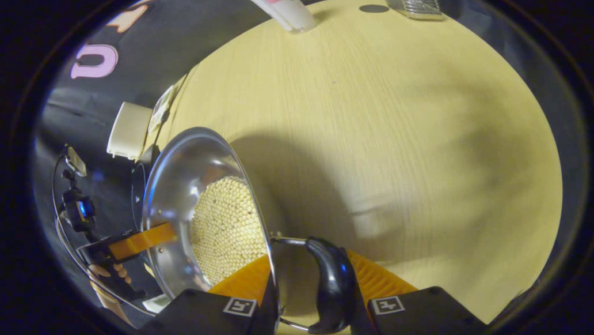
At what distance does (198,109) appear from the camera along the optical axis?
34.9cm

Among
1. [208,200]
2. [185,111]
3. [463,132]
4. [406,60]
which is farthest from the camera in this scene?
[185,111]

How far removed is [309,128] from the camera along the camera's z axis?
20.1 cm

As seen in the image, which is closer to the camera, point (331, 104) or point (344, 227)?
point (344, 227)

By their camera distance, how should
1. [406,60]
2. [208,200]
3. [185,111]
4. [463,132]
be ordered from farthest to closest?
[185,111] > [208,200] > [406,60] > [463,132]

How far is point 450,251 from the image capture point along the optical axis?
0.349ft

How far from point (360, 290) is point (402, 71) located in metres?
0.235

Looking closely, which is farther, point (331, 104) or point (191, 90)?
point (191, 90)

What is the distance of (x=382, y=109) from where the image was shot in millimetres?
166

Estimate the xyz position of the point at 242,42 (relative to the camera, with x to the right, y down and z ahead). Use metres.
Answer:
(-0.142, -0.355, 0.347)

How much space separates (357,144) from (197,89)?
43.2 centimetres

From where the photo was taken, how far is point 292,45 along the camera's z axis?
0.255 meters

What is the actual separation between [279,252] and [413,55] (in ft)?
0.905

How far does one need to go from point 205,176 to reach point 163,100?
1.646 ft

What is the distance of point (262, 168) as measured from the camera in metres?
0.222

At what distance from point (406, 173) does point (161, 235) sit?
362 mm

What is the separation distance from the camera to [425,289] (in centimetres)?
5.5

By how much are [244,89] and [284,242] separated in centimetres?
27.6

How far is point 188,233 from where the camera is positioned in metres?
0.261

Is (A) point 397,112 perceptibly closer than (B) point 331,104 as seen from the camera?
Yes

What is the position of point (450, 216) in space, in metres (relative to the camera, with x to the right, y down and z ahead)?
(0.134, 0.047, 0.116)

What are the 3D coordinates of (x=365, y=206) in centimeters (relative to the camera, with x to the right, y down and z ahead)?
(6.2, 4.0, 15.7)

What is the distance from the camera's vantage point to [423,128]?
143 millimetres
